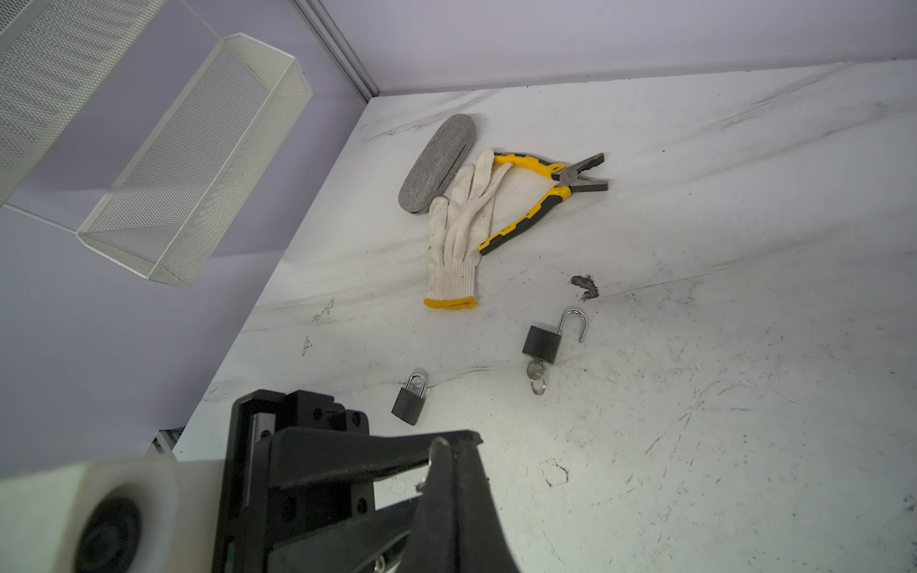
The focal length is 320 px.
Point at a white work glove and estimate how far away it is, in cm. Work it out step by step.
Pixel: (460, 217)
Endpoints: (440, 308), (477, 157)
Apparent size = √((477 − 440)² + (308 − 157)²) = 155 px
Real size ≈ 20.7 cm
Distance from the camera = focal length × real size / apparent size = 320 × 20.7 / 155 = 42.7 cm
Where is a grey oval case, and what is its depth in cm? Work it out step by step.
Pixel: (437, 164)
Endpoints: (408, 212), (467, 115)
Apparent size = √((467 − 408)² + (212 − 115)²) = 114 px
Real size ≈ 15.9 cm
Distance from the camera = focal length × real size / apparent size = 320 × 15.9 / 114 = 44.6 cm
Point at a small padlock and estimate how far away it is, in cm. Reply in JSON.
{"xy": [409, 402], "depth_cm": 36.2}
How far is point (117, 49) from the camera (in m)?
0.363
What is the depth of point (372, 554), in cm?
11.1
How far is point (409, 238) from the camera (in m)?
0.475
